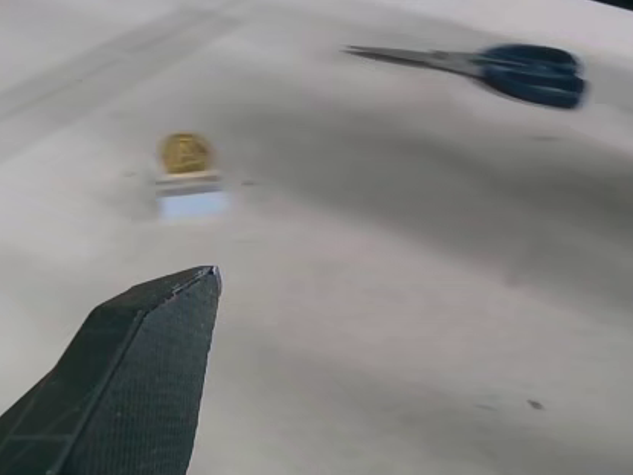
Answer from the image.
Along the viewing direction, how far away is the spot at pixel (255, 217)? 29.0 centimeters.
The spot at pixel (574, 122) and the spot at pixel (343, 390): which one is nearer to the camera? The spot at pixel (343, 390).
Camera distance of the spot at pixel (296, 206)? 29.8 centimeters.
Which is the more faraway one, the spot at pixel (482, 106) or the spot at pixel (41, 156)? The spot at pixel (482, 106).
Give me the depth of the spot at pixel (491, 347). 23.8 centimeters.
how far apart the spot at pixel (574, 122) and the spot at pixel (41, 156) 31.8 centimeters.
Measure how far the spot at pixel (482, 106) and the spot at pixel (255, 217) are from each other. 18.8 centimeters.
